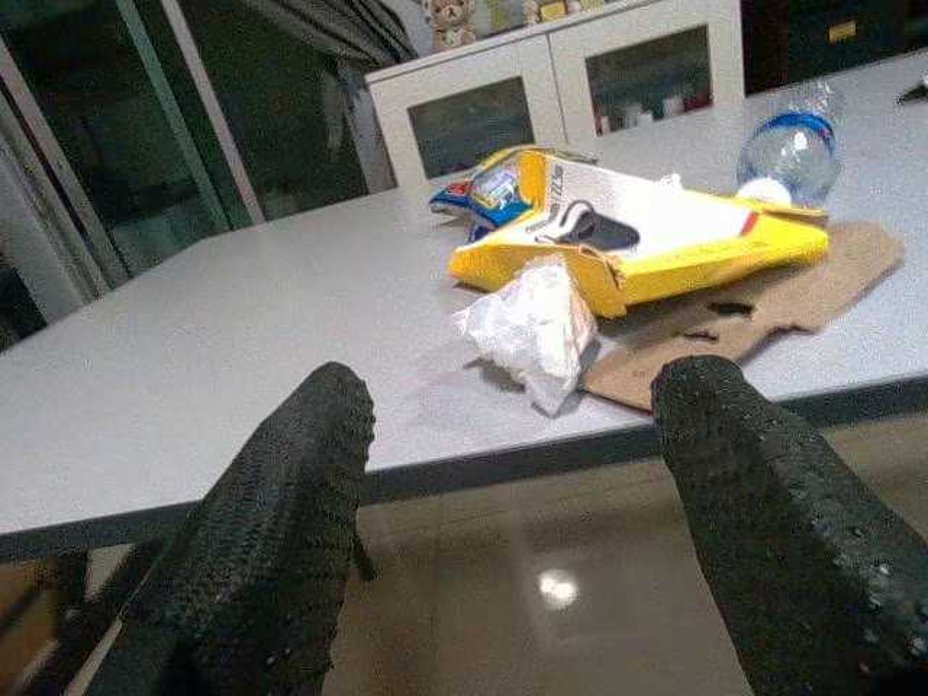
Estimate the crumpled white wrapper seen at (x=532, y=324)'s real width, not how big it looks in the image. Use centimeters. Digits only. 4.6
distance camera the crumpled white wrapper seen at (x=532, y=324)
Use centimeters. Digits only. 25.1
